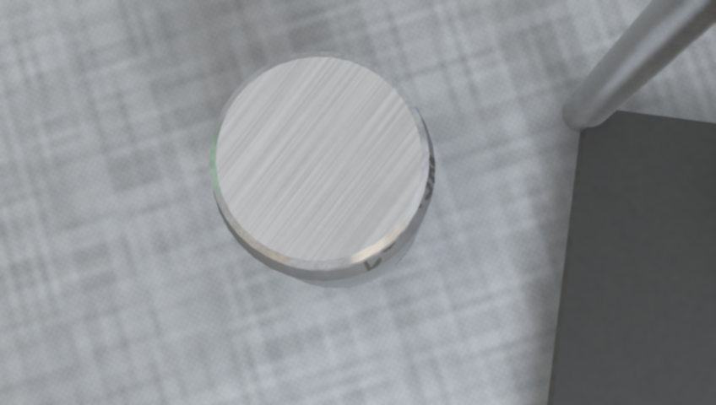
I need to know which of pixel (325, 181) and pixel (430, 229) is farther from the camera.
pixel (430, 229)
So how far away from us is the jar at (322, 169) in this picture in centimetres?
26.0 cm
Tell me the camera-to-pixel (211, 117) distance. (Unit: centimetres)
37.2 cm
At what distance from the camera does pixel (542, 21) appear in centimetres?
37.3 cm
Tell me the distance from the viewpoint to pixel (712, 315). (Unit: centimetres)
34.9 cm
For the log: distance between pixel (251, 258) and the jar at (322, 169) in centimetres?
11.4 cm
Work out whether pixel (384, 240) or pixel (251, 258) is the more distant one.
pixel (251, 258)
